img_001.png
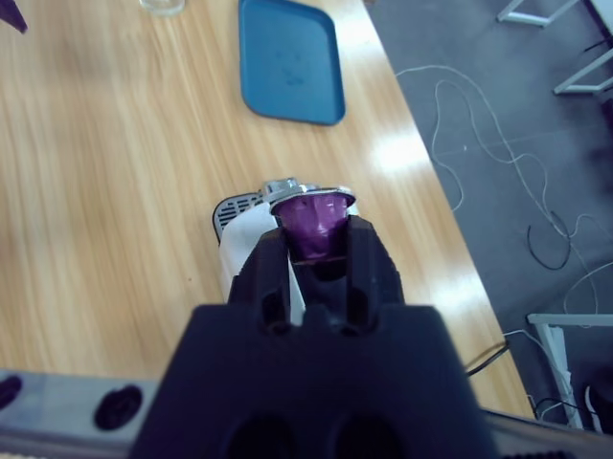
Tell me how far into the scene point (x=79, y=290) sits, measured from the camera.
30.5 cm

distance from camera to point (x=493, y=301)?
151.4 cm

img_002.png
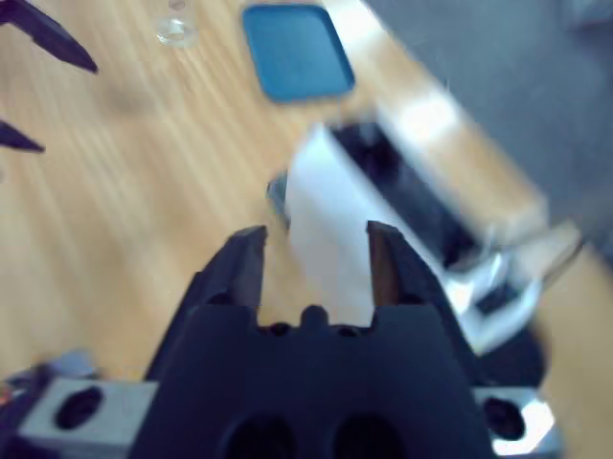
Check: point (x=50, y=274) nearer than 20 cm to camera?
Nope

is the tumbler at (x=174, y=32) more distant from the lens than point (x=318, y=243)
Yep

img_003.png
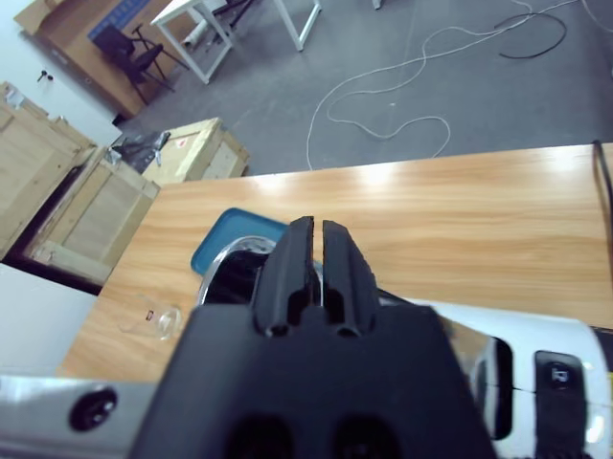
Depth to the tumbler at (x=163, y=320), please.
58.8 cm

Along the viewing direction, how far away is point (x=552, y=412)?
12.7 cm

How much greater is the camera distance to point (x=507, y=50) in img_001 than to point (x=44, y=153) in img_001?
183.1 cm

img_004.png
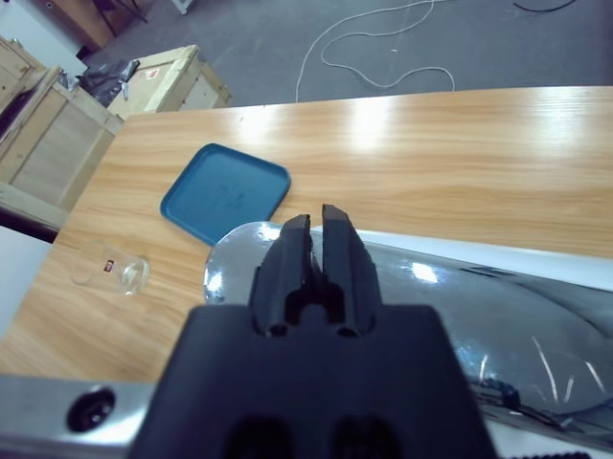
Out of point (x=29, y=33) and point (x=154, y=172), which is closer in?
Point (x=154, y=172)

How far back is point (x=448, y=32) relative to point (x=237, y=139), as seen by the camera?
93.3 cm

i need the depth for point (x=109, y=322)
45.1 cm

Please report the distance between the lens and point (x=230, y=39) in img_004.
217.2 cm

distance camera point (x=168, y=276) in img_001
33.8 cm

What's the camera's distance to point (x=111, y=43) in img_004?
306.8 cm

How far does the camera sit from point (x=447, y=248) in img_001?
49.4 cm

